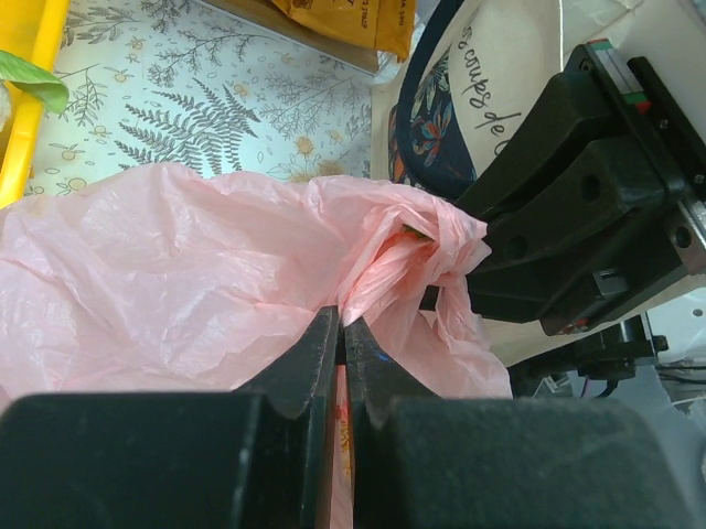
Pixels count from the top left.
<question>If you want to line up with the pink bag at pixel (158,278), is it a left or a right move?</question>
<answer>That's left.</answer>
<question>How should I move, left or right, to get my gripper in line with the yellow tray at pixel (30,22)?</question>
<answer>Should be left.</answer>
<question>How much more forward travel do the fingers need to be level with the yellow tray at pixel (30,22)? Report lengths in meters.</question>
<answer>The yellow tray at pixel (30,22): 0.272 meters.</answer>
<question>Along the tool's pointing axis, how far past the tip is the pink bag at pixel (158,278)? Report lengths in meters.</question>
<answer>I'd say 0.049 meters.</answer>
